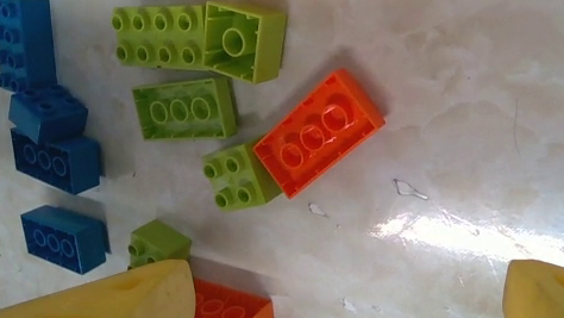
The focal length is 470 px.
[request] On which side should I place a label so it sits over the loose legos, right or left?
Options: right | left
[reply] left
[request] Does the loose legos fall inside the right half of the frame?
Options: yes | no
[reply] no
